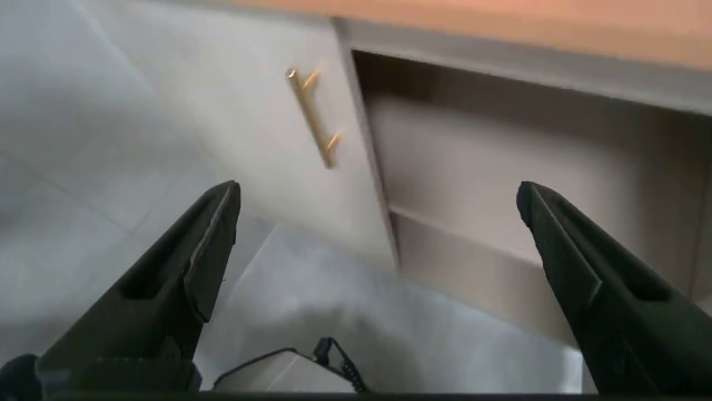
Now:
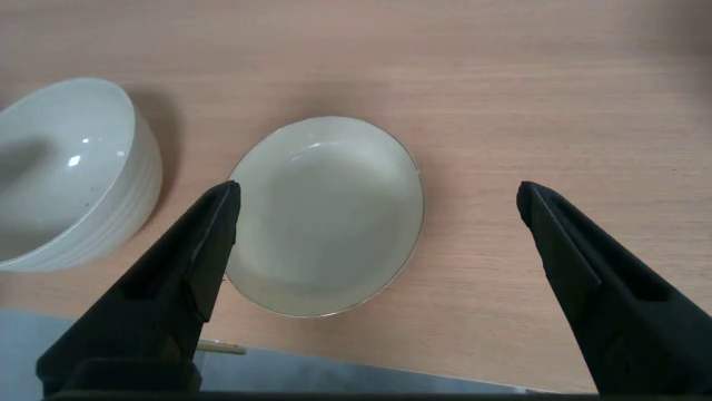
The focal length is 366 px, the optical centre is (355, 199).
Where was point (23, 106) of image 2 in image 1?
out of view
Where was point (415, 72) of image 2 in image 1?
out of view
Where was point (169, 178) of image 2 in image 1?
out of view
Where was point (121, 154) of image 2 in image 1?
out of view
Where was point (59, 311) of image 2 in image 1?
out of view
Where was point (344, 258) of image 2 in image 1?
out of view
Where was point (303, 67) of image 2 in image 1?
out of view
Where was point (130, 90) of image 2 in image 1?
out of view
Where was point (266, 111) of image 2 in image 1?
out of view
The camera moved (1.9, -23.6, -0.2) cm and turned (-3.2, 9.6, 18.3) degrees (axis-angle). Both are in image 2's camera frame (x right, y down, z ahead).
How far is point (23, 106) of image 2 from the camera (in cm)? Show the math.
Match in image 1: out of view, so can't triangulate
Depth: about 28.2 cm
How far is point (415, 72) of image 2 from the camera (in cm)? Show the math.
Match in image 1: out of view, so can't triangulate
Depth: about 30.3 cm
